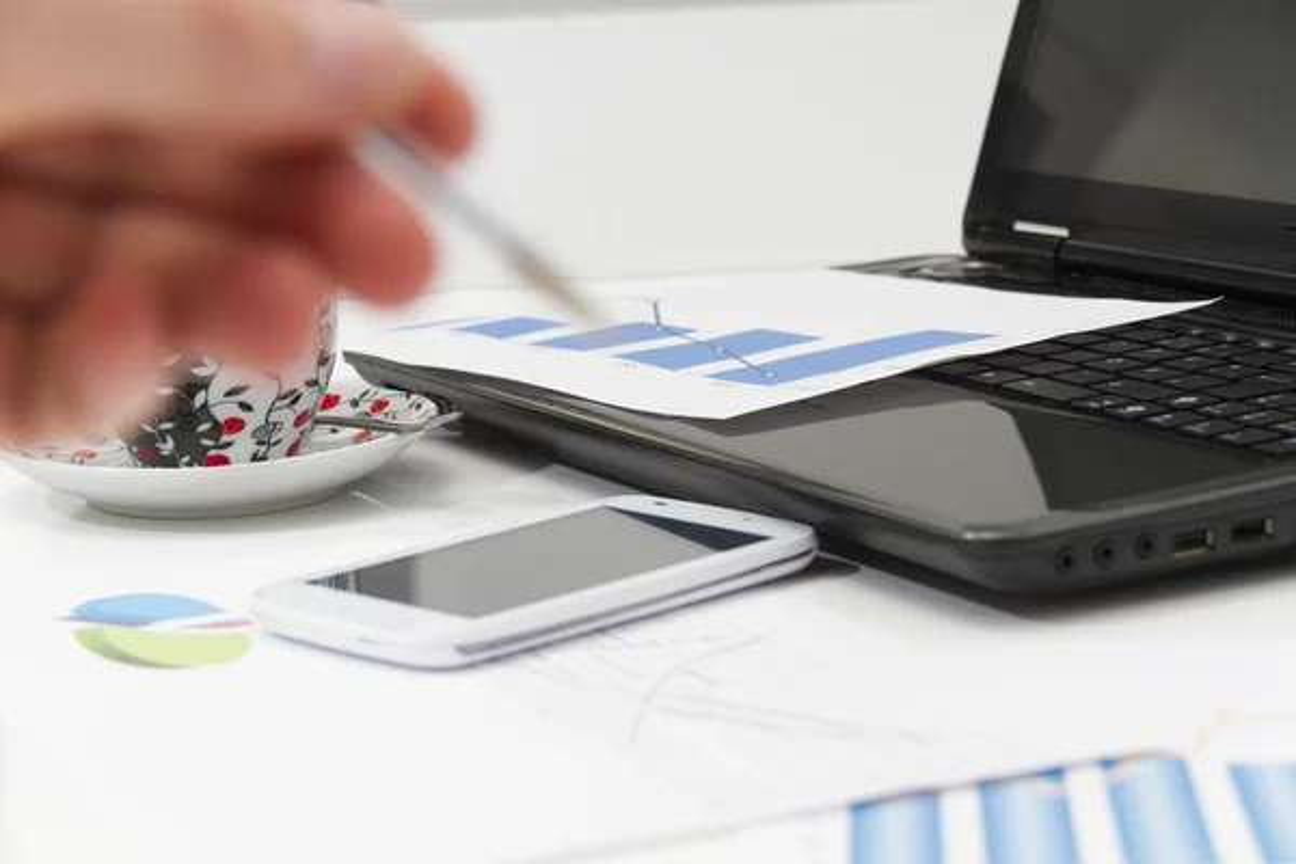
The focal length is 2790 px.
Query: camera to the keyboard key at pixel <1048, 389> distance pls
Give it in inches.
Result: 29.9 inches
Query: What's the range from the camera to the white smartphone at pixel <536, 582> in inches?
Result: 26.4 inches
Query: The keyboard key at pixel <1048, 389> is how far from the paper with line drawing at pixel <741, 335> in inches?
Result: 4.6 inches
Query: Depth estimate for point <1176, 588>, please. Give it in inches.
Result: 26.5 inches
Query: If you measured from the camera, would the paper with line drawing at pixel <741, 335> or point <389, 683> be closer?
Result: point <389, 683>
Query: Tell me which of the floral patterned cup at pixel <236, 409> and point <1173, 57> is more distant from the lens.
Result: point <1173, 57>
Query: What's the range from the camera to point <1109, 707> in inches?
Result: 23.8 inches
